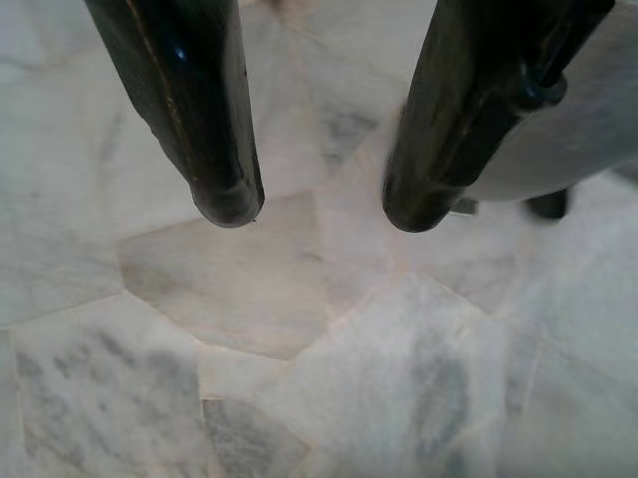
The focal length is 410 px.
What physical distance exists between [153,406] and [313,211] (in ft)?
1.307

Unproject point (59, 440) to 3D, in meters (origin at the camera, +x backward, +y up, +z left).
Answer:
(-0.629, -0.323, 0.408)

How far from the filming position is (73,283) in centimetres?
65.1

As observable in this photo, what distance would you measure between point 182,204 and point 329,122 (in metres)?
0.277

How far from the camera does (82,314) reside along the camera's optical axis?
0.643 m

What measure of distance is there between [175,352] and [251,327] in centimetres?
12.6

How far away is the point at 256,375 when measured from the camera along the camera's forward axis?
634 millimetres

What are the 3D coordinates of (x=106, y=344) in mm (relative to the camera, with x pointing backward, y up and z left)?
(-638, -175, 340)

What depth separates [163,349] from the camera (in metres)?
0.638

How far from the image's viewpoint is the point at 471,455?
24.83 inches

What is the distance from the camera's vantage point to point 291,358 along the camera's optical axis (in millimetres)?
636

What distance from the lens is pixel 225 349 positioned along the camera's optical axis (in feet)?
2.091

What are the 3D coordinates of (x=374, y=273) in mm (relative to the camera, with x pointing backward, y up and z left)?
(-644, -63, -87)

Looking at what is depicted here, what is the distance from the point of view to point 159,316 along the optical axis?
2.106ft

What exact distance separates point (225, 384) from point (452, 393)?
359mm

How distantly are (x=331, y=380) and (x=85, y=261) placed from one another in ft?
1.448

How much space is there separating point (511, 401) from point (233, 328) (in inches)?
18.10

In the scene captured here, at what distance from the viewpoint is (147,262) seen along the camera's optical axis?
651 mm
